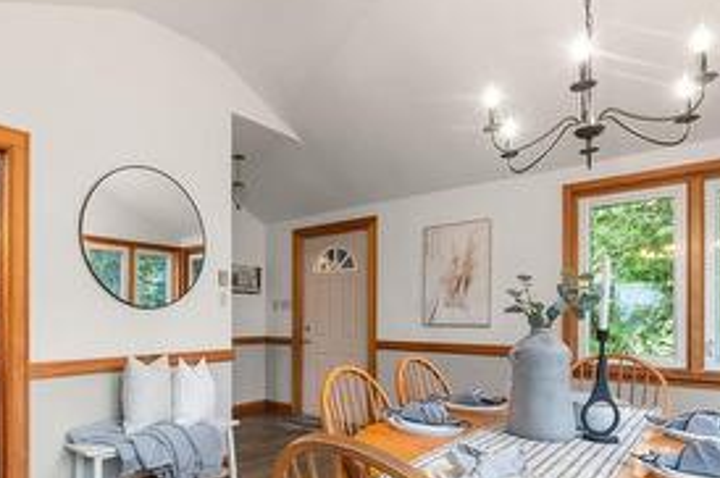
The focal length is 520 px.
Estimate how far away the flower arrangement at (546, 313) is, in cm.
156.6
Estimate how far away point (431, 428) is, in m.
1.645
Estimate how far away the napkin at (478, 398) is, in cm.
204.8
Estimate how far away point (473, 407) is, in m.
1.953
